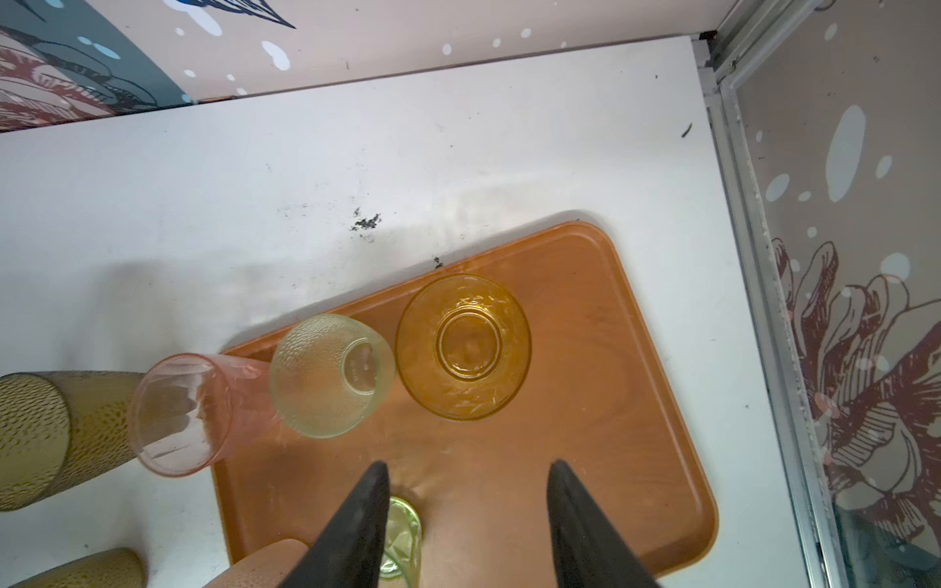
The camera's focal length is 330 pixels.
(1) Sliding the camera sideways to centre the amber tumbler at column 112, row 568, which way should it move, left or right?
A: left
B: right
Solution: A
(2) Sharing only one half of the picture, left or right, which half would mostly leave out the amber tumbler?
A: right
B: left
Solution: A
